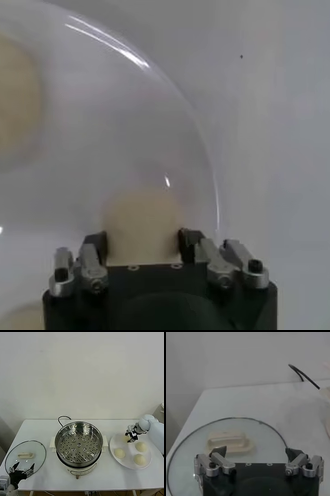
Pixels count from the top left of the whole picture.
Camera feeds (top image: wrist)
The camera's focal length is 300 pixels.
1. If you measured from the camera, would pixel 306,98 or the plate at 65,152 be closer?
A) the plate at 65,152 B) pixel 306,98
A
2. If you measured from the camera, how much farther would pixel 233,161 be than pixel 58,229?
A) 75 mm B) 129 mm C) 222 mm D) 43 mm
A
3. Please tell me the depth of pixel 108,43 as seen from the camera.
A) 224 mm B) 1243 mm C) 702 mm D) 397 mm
A
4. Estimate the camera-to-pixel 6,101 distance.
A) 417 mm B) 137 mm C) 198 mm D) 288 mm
C
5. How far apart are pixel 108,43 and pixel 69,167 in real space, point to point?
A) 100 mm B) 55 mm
A
